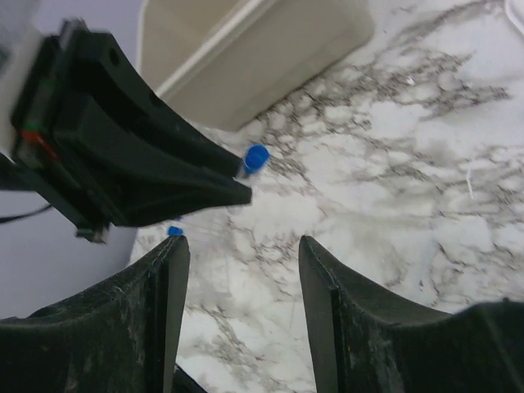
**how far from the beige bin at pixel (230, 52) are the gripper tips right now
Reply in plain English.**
Roughly 27.5 cm.

